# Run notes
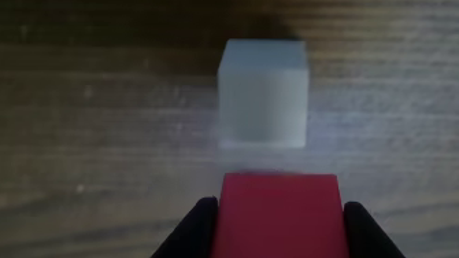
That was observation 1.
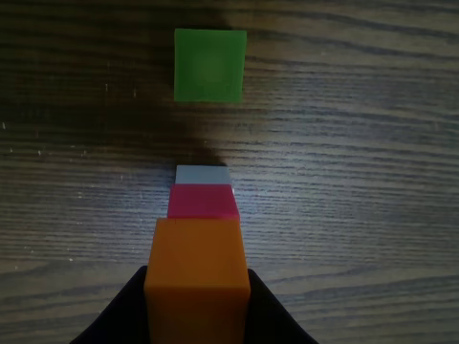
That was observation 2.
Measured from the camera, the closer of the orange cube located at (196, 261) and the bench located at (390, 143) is the orange cube.
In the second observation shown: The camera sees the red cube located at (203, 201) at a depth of 0.117 m.
